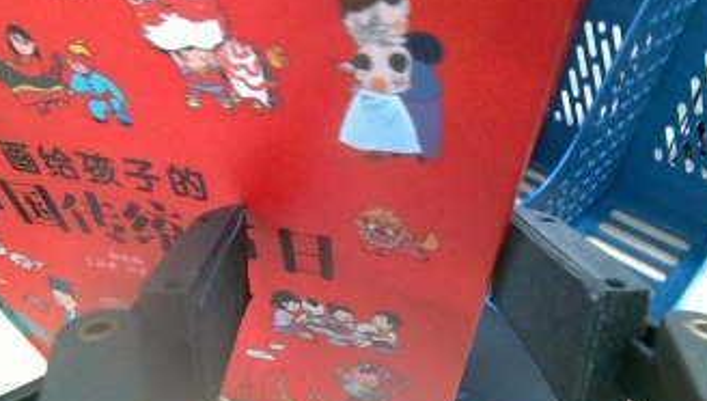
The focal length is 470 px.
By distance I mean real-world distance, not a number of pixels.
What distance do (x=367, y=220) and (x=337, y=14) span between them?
3.9 cm

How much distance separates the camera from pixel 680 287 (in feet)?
1.072

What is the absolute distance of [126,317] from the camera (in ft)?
0.209

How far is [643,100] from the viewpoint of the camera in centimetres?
33.6

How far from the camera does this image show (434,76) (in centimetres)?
7.0

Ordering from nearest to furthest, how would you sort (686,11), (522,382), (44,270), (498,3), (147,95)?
(498,3) < (147,95) < (44,270) < (522,382) < (686,11)

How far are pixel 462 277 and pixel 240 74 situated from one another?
57mm

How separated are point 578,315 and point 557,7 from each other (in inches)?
1.81

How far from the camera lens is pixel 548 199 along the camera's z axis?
28.7 centimetres

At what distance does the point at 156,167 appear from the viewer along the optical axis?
0.314ft

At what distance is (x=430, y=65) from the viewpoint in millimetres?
69

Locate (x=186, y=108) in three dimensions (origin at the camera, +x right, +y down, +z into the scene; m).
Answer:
(-0.031, -0.017, 0.084)

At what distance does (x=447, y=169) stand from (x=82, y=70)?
68 millimetres

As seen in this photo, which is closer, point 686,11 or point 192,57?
point 192,57

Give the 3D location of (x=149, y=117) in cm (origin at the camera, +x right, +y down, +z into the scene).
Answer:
(-3.9, -1.6, 8.7)

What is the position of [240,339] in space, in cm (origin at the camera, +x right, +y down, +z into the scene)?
(-3.9, 4.8, 15.8)

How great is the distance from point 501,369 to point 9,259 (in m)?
0.206

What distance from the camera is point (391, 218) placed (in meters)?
0.089

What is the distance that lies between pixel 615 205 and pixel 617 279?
37.1 cm

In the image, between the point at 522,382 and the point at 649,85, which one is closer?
the point at 522,382

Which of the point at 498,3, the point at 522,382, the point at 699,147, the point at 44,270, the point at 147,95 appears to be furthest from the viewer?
the point at 699,147

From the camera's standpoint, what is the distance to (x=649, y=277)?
340mm

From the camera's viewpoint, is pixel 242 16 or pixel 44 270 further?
pixel 44 270
